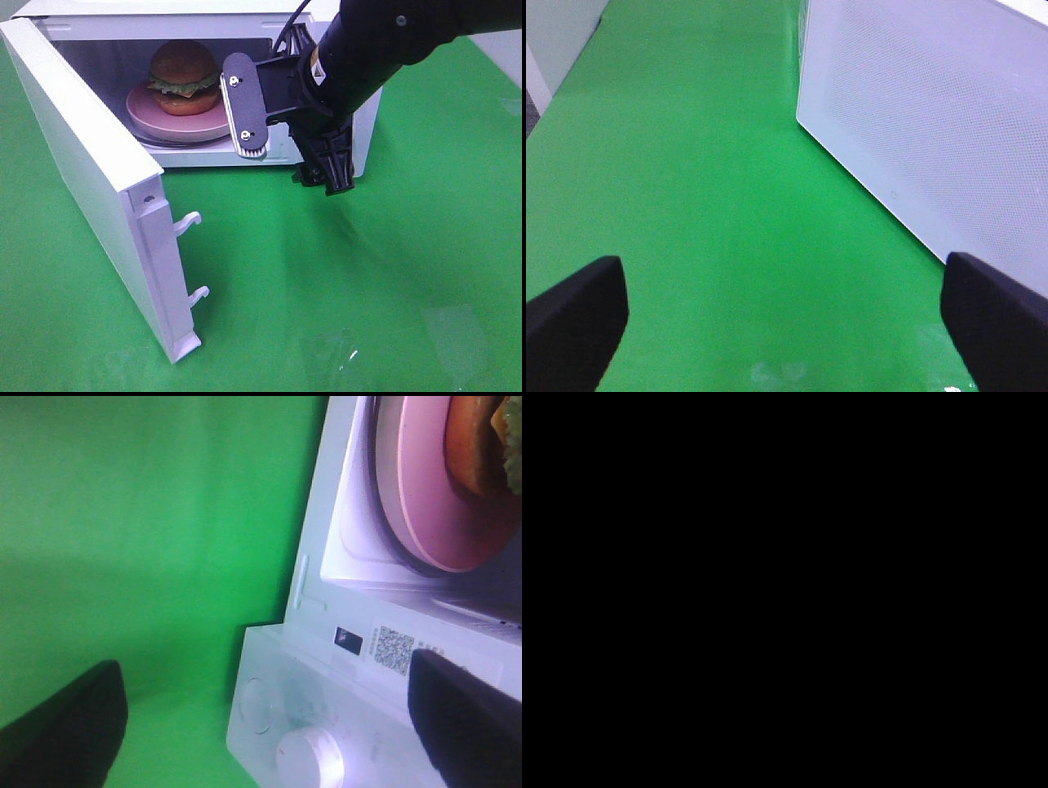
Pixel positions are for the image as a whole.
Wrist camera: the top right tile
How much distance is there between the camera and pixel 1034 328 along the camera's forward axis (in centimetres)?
8.7

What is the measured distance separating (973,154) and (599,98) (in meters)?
0.448

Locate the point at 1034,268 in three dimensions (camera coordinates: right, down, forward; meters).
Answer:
(0.178, 0.051, 0.368)

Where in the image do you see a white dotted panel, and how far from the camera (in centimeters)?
(934, 122), 39.4 centimeters

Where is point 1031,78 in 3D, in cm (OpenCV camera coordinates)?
(14.7, -7.4, 30.7)

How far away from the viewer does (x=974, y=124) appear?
36.0cm

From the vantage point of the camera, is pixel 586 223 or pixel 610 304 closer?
pixel 610 304

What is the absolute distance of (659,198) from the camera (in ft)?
1.620

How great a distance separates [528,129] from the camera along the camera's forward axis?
0.599 meters

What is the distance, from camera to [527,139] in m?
0.560

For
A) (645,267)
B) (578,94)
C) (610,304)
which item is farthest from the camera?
(578,94)

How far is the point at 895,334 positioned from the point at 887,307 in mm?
27

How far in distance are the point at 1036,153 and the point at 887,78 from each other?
14.3 centimetres

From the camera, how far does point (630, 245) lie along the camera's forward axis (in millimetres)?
448

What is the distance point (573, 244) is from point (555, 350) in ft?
1.271

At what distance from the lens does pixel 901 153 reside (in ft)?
1.460

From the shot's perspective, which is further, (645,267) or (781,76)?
(781,76)

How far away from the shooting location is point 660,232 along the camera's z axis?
0.462 m
